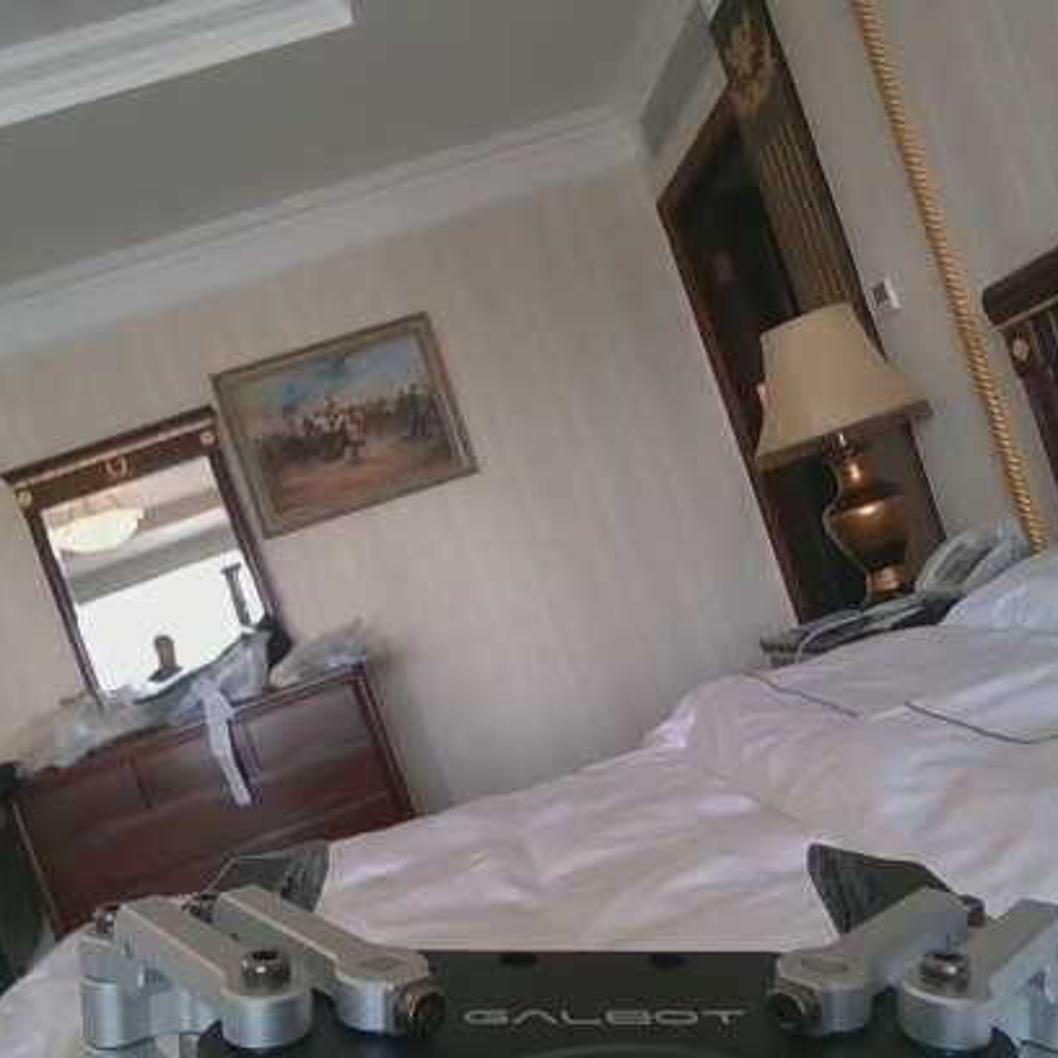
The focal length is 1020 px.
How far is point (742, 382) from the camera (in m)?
3.707
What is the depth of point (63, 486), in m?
3.503
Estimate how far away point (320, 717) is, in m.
3.184
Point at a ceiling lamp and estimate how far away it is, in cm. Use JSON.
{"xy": [97, 525], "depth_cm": 351.8}
